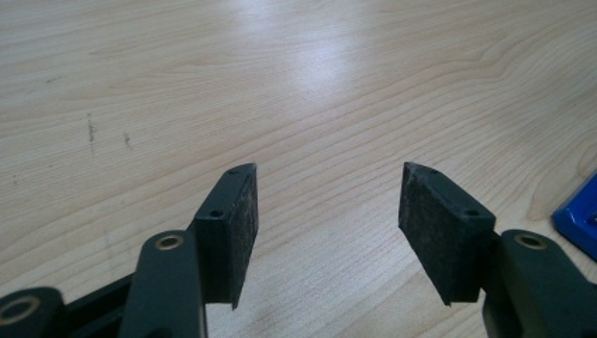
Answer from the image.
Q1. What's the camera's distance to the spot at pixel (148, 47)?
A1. about 26.7 centimeters

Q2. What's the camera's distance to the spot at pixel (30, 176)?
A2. about 18.1 centimeters

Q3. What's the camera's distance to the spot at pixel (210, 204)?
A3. about 7.6 centimeters

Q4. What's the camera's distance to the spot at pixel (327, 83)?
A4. about 24.2 centimeters

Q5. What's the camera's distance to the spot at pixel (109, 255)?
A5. about 15.3 centimeters

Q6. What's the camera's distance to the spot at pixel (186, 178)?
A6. about 18.3 centimeters

